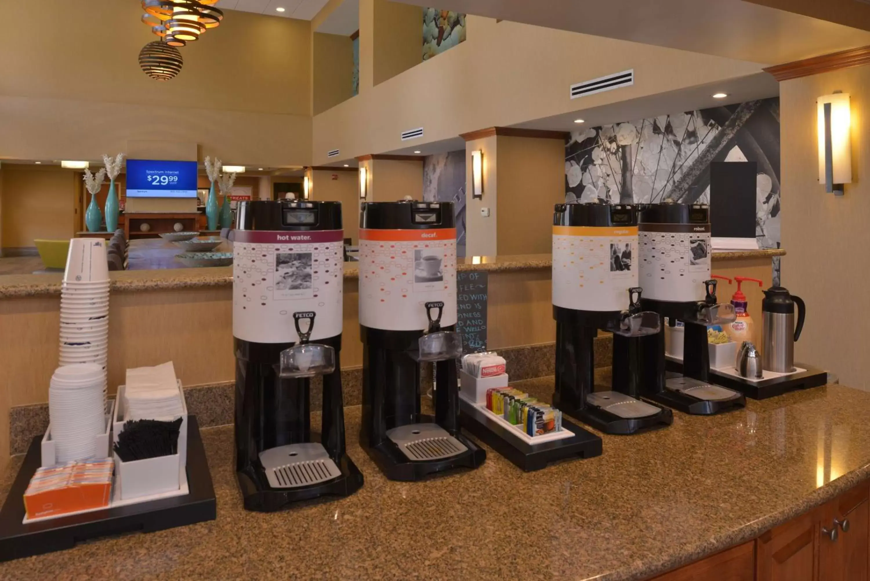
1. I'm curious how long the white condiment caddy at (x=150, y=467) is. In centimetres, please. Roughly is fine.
It's about 24 cm long.
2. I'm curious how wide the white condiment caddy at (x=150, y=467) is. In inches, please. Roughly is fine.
It's about 6 in across.
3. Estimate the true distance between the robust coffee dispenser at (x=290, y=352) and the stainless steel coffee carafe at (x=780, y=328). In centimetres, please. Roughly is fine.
Just about 165 cm.
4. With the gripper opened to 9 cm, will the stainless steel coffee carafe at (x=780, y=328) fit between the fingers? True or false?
False
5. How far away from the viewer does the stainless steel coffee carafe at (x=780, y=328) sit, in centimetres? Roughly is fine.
The camera is 251 cm from the stainless steel coffee carafe at (x=780, y=328).
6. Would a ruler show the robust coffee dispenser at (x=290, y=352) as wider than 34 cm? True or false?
False
